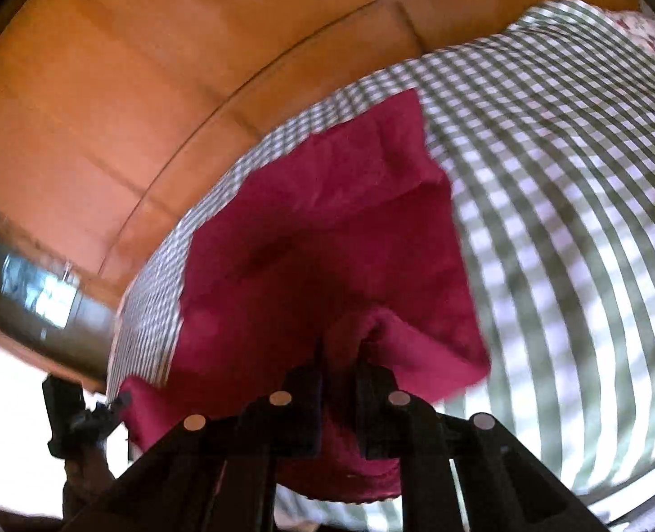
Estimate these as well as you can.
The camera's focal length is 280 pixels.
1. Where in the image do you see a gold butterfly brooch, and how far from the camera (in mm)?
I don't see the gold butterfly brooch anywhere in the frame.
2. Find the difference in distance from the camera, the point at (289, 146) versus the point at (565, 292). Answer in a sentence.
The point at (289, 146) is more remote from the camera than the point at (565, 292) by 322 mm.
